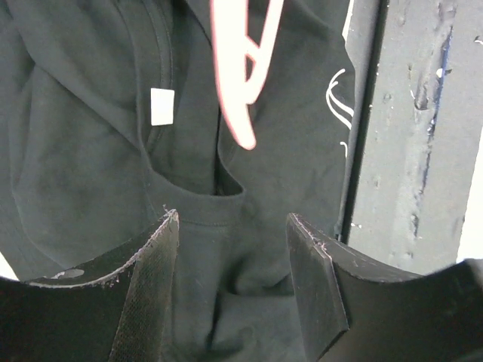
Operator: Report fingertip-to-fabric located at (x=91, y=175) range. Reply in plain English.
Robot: 0.14 m, roughly.
